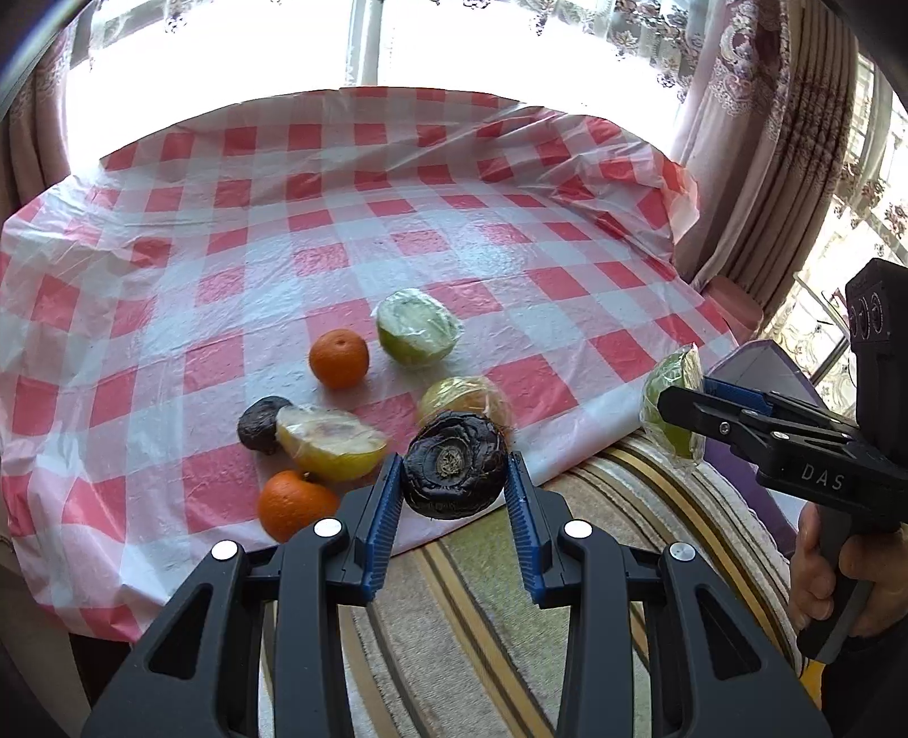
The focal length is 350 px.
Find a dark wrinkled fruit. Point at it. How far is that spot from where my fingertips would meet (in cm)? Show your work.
Where the fingertips would meet: pixel (455, 467), depth: about 13.1 cm
Dark wrinkled fruit: pixel (455, 465), depth: about 11.2 cm
Forward = object depth - fingertip depth = 11.2 - 13.1 = -1.9 cm
Right of the fingertips: about 0.0 cm
Down from the fingertips: about -0.6 cm
Total distance = sqrt(forward^2 + right^2 + down^2) = sqrt((-1.9)^2 + 0.0^2 + (-0.6)^2) = 2.0 cm
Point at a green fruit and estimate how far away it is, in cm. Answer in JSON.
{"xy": [417, 331], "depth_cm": 23.0}
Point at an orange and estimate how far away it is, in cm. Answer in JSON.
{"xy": [291, 503], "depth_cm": 14.0}
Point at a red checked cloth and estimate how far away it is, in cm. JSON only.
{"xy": [171, 282], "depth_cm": 28.8}
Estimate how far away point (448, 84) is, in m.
0.55
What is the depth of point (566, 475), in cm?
21.8
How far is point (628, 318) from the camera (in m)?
0.34
